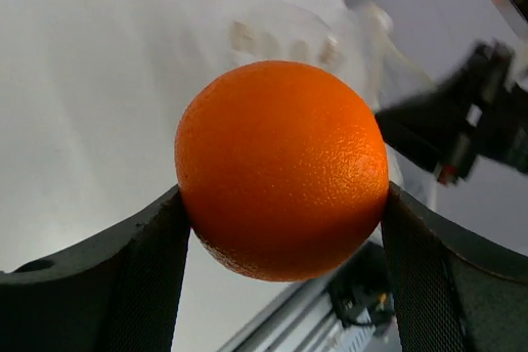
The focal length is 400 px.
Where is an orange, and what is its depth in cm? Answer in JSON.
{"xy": [282, 170], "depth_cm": 10.9}
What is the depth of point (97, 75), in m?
0.362
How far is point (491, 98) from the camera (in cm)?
27.4
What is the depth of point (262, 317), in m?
0.454
